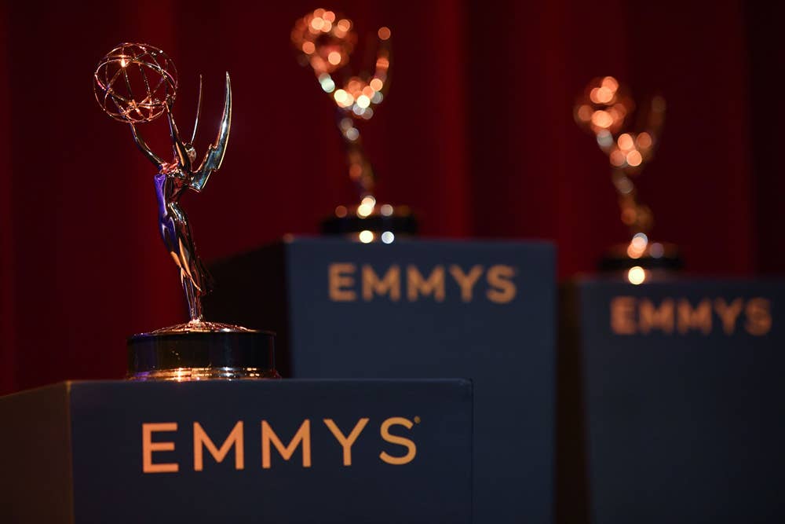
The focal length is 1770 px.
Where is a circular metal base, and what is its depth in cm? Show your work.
Location: (202, 354)
Edges: (128, 356), (274, 353)
Span in the image = √((274 - 128)² + (356 - 353)²) = 146 px
Physical span ≈ 15.8 cm
Depth = focal length × physical span / span in the image = 1770 × 15.8 / 146 = 191.5 cm
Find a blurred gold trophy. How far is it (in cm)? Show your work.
Location: (351, 109)
Edges: (327, 10), (377, 240)
Span in the image = √((377 - 327)² + (240 - 10)²) = 235 px
Physical span ≈ 40.4 cm
Depth = focal length × physical span / span in the image = 1770 × 40.4 / 235 = 304.3 cm
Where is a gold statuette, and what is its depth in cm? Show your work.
Location: (625, 169)
Edges: (609, 76), (647, 277)
Span in the image = √((647 - 609)² + (277 - 76)²) = 205 px
Physical span ≈ 41.3 cm
Depth = focal length × physical span / span in the image = 1770 × 41.3 / 205 = 356.6 cm
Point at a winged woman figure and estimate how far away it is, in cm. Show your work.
Location: (173, 193)
Edges: (191, 320), (201, 80)
Span in the image = √((201 - 191)² + (320 - 80)²) = 240 px
Physical span ≈ 27.2 cm
Depth = focal length × physical span / span in the image = 1770 × 27.2 / 240 = 200.6 cm
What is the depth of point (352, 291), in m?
2.693
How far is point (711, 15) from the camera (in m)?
4.067
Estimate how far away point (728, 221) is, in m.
4.036
